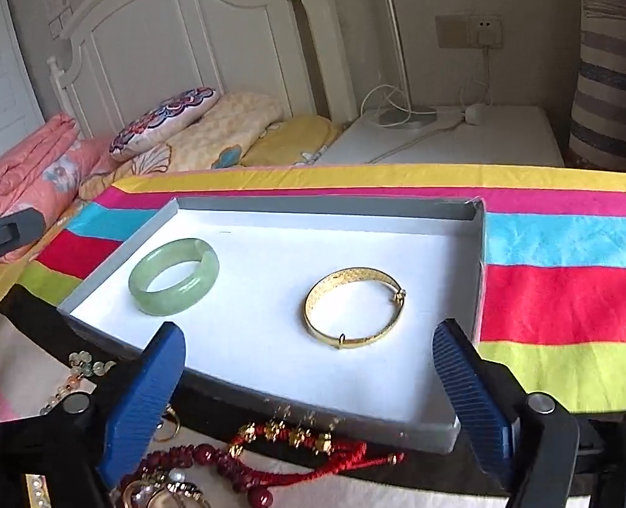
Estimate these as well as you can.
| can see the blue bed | No |
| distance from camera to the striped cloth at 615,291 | 18.5 cm |
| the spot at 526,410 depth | 6.9 cm |
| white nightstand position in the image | 461,138 |
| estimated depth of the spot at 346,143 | 84.7 cm |
